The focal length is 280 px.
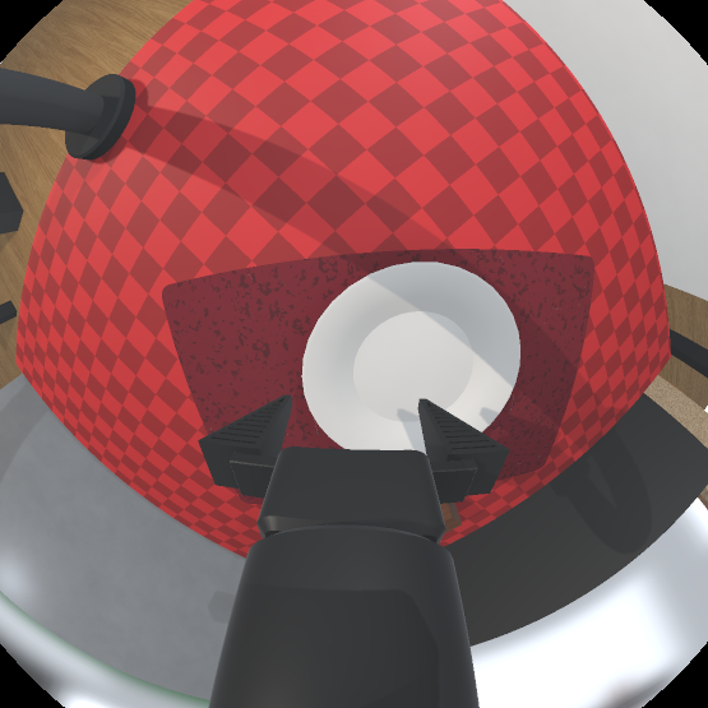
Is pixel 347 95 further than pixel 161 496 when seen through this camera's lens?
No

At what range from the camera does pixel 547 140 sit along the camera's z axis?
0.157 metres

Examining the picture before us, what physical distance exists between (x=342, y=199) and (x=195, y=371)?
7.77 inches

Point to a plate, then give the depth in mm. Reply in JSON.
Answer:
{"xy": [410, 355], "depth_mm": 232}

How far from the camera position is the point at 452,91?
146 mm

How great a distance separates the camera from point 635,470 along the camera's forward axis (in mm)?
326

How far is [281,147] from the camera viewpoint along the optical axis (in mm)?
166

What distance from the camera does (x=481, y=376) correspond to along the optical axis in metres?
0.239

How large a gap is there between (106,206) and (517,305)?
1.279 feet

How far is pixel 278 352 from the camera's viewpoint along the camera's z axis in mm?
233

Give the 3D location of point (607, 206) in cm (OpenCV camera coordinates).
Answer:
(25.5, -14.8, 17.6)

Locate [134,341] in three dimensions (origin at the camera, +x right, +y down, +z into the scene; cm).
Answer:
(-21.8, -1.3, 22.4)

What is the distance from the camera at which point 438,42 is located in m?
0.123

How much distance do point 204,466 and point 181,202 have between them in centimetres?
28.4

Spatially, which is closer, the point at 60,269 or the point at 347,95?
the point at 347,95

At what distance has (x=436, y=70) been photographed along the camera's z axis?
0.137m

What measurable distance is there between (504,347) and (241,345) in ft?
0.735

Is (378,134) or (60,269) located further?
(60,269)
